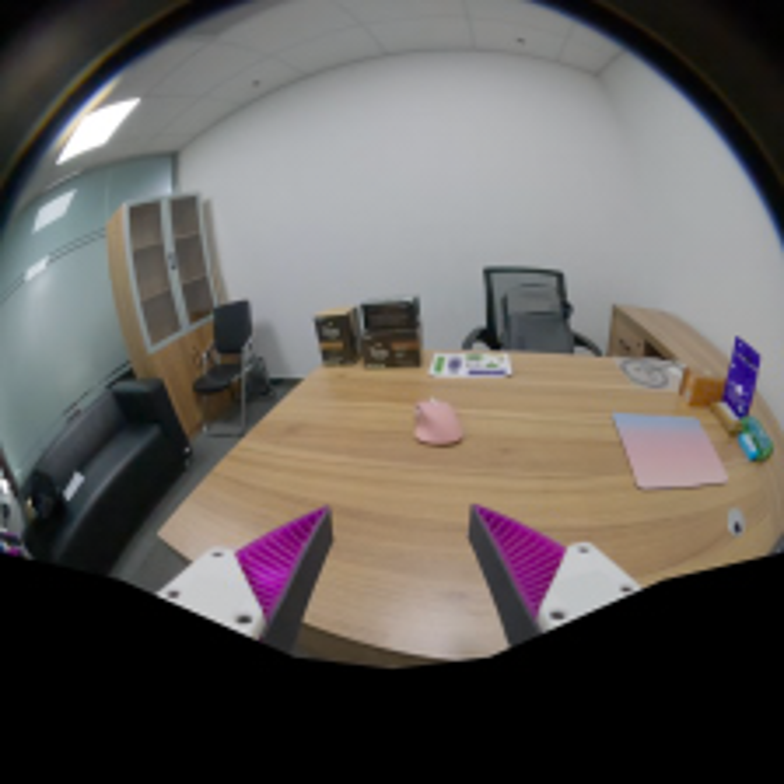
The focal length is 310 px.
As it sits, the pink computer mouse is 1.6 inches tall.
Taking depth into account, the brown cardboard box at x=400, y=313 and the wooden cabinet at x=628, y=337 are 44.6 inches apart.
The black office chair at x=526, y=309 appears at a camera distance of 49.3 inches.
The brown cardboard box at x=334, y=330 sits 31.1 inches from the camera.
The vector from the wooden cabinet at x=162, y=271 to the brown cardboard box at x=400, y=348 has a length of 79.8 inches.
